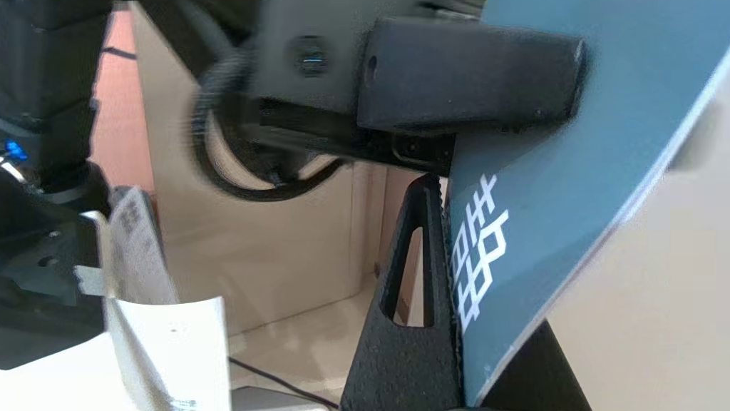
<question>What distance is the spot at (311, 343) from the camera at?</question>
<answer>112.0 cm</answer>
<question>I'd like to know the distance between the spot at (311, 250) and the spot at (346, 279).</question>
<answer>16.2 cm</answer>
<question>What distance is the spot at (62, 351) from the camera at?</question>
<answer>24.3 cm</answer>
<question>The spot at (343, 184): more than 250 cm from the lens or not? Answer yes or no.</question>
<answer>No</answer>
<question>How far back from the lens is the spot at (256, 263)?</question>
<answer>102.9 cm</answer>
